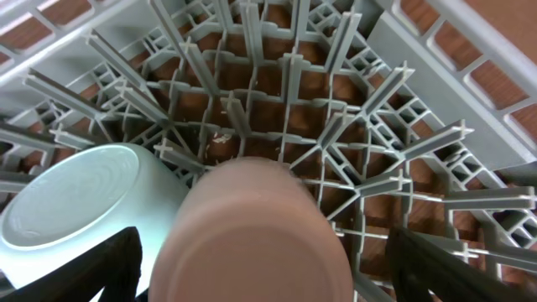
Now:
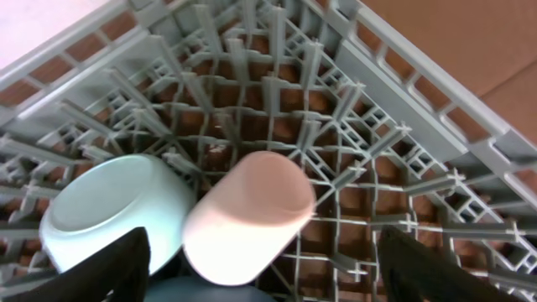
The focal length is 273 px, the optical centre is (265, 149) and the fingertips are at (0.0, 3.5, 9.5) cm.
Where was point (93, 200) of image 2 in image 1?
[62, 202]
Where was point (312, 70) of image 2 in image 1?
[341, 50]
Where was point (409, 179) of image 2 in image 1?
[450, 189]
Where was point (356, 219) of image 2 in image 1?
[382, 233]
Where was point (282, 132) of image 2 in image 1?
[298, 122]
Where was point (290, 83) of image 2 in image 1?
[312, 64]
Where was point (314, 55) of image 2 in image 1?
[346, 30]
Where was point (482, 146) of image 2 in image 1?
out of view
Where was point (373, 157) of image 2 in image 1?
[408, 159]
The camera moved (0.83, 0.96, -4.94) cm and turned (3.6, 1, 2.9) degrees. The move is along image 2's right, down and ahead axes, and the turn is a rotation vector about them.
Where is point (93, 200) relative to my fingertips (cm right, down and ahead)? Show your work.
Same point in image 1: (62, 202)
Lens distortion: small
Without the rotation = (62, 202) rotated by (-3.6, -1, -2.9) degrees = (55, 232)
Shift in x = 55 - 93 = -38 px
Pixels from centre = 55 - 265 = -210 px
Depth = (focal length · move right - pixels from centre · move ahead) / shift = (273 · 0.83 - (-210) · (-4.94)) / (-38) = (226.59 - 1037.4) / (-38) = -810.81 / (-38) = 21.3 cm
Right of the camera ≈ -13.6 cm
Down from the camera ≈ 4.1 cm
Offset = (right, down, depth) - fingertips = (-13.6, 4.1, 21.3) - (0.0, 3.5, 9.5) = (-13.6, 0.6, 11.8) cm
If I closed now, would that point be between the fingertips? no
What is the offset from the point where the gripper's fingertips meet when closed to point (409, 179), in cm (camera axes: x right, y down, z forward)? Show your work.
Same point in image 1: (450, 189)
Lens distortion: small
Without the rotation = (450, 189) rotated by (-3.6, -1, -2.9) degrees = (447, 197)
Shift in x = 447 - 409 = 38 px
Pixels from centre = 447 - 265 = 182 px
Depth = (focal length · move right - pixels from centre · move ahead) / shift = (273 · 0.83 - 182 · (-4.94)) / 38 = (226.59 - (-899.08)) / 38 = 1125.67 / 38 = 29.6 cm
Right of the camera = (x - centre x) · depth / focal length = (409 - 265) · 29.6 / 273 = 15.6 cm
Down from the camera = (y - centre y) · depth / focal length = (179 - 149) · 29.6 / 273 = 3.3 cm
Offset = (right, down, depth) - fingertips = (15.6, 3.3, 29.6) - (0.0, 3.5, 9.5) = (15.6, -0.2, 20.1) cm
If I closed now, would that point be between the fingertips? no
